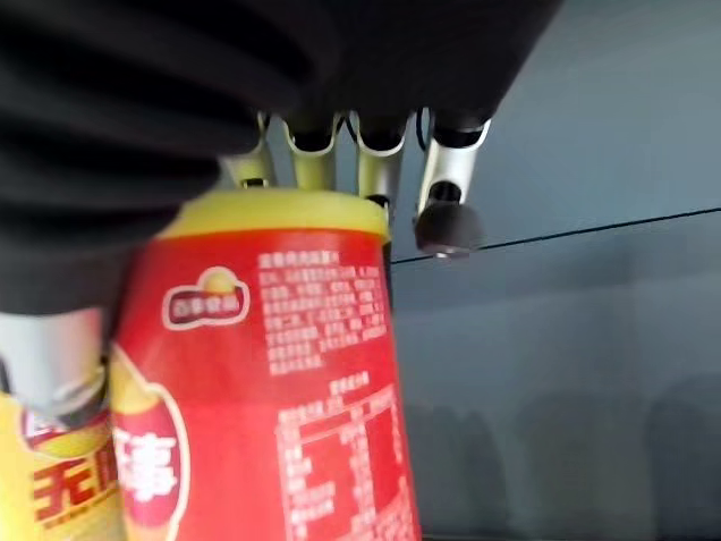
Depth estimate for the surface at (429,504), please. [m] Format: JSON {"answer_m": 0.319}
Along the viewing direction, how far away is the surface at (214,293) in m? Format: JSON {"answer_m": 0.069}
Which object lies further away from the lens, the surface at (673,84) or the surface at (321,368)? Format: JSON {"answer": "surface at (673,84)"}
